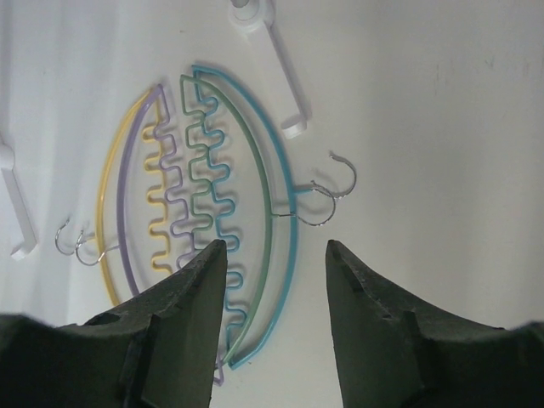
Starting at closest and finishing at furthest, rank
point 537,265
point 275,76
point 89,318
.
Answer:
point 537,265, point 275,76, point 89,318

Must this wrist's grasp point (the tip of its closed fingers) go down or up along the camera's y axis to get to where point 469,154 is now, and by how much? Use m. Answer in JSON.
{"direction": "up", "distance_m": 0.072}

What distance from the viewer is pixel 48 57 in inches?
24.81

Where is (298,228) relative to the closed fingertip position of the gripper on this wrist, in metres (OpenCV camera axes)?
(0.032, 0.013, 0.308)

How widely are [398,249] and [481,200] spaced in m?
0.104

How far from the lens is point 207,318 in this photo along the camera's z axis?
4.26 inches

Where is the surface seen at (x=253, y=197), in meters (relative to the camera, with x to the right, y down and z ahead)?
(-0.024, -0.008, 0.480)

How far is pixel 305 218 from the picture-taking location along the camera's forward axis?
1.494 ft

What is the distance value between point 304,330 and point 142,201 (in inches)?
11.63

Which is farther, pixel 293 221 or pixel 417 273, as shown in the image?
pixel 293 221

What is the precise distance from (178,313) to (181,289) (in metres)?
0.015

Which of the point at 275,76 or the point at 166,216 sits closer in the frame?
the point at 275,76

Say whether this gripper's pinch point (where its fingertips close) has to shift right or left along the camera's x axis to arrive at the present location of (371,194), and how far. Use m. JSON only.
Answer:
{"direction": "right", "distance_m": 0.115}

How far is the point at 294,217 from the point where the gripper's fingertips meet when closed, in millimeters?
310

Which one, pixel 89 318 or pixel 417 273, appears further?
pixel 89 318

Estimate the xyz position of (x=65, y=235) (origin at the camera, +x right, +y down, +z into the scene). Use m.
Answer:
(-0.331, 0.051, 0.589)

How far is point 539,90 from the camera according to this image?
0.379 m

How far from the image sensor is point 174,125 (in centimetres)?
52.9

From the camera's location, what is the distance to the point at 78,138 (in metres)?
0.593

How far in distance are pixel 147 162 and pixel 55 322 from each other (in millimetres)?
299

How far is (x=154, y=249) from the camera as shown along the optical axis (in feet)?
1.737

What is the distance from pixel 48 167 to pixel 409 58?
1.888 feet

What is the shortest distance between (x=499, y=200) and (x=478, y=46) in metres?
0.174

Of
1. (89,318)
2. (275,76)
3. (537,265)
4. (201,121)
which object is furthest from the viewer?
(89,318)

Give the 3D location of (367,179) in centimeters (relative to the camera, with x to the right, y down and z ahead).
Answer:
(11.4, -2.9, 43.4)

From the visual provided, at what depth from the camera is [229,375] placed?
47.9 cm

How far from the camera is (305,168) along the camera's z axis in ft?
1.511
